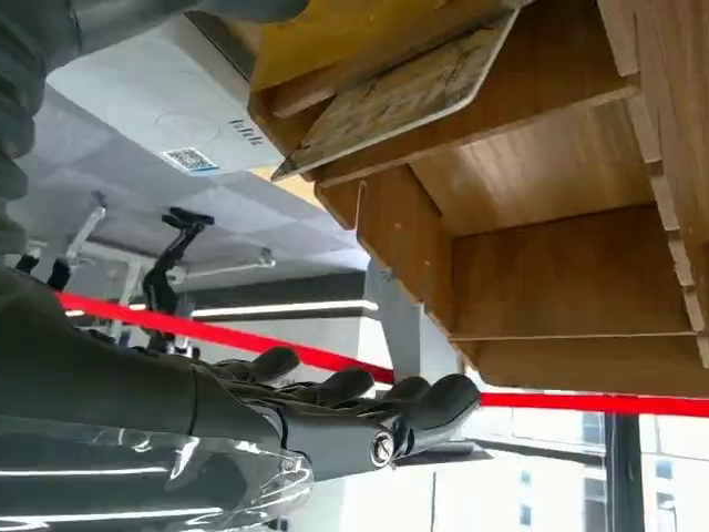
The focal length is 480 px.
**How far does the thin tan card at (399, 94) lie from the point of view of this shot in mm?**
105 millimetres

**How far does the spot at (465, 290) lie from the point of view of this shot in mm?**
226 millimetres

**How far does the spot at (691, 252) lie from the point of view of this shot in mm?**
150 millimetres

**How far does the spot at (207, 249) lie from the point of view of this shot in mm?**
3474 millimetres

**How far does the spot at (438, 74) lie from the point of view of this shot in mm?**
100 millimetres

**How far does the spot at (650, 446) lie from the point of view of this shot in mm?**
3174 millimetres

